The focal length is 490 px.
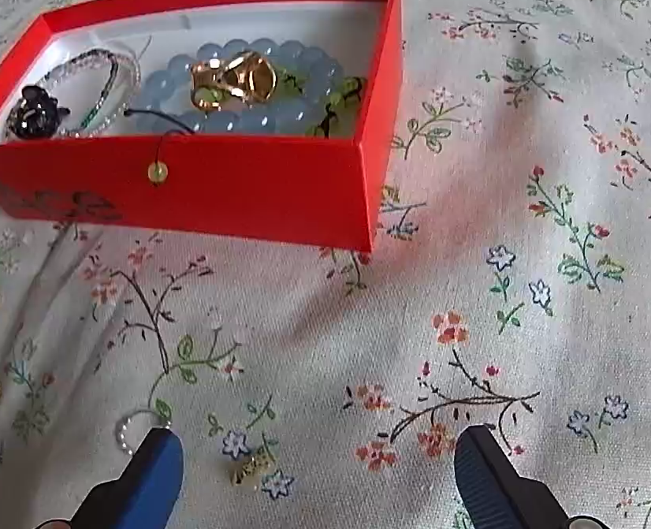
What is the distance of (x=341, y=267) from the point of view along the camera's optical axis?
167 mm

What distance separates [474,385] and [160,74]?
157mm

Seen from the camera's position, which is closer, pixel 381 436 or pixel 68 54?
pixel 381 436

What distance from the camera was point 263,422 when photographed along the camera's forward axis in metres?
0.14

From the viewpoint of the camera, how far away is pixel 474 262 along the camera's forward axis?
0.15 m

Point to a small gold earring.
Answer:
(251, 467)

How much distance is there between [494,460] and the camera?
3.62 inches

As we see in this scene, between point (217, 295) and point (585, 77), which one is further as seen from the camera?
point (585, 77)

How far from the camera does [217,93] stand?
145 mm

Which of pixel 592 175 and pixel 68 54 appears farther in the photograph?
pixel 68 54

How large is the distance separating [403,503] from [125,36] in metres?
0.22

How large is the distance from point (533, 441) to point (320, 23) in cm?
16.3

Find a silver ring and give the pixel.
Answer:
[129, 430]

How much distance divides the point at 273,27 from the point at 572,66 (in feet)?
0.47

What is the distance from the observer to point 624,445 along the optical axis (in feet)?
0.41

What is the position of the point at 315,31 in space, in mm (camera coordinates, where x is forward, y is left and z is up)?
(168, 3, 88)

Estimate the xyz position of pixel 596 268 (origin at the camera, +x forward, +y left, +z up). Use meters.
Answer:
(0.156, -0.097, 0.000)

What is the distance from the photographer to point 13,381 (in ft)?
0.53

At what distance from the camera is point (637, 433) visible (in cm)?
12.5
